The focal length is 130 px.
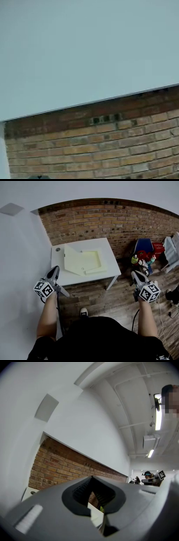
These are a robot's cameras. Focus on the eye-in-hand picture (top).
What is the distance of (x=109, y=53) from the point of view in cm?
81.4

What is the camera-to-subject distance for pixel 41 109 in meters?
0.741

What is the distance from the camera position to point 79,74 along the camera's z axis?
0.786 meters

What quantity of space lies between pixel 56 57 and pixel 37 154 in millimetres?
682

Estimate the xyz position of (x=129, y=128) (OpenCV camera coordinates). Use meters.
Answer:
(0.267, 0.242, 0.850)

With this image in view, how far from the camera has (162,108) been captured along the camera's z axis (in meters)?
0.880

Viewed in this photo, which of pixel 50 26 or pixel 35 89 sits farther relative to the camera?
pixel 50 26

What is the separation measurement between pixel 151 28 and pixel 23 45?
85.3 cm

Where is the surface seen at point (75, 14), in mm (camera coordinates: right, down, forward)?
(-66, -523, 894)

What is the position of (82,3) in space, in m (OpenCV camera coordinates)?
(-0.018, -0.625, 0.919)

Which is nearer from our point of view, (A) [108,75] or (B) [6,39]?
(A) [108,75]

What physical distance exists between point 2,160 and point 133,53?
1.168m

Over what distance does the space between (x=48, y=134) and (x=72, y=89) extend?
0.367 m

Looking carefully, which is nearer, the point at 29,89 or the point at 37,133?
the point at 29,89

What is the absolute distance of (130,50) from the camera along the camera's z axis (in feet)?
2.683

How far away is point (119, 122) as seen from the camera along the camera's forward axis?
86.2cm

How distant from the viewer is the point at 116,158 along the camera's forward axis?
2.629ft

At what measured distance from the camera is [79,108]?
34.99 inches

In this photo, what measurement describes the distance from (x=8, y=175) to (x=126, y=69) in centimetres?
112.8

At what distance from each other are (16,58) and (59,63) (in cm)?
32.0

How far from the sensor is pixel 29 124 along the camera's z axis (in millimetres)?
865
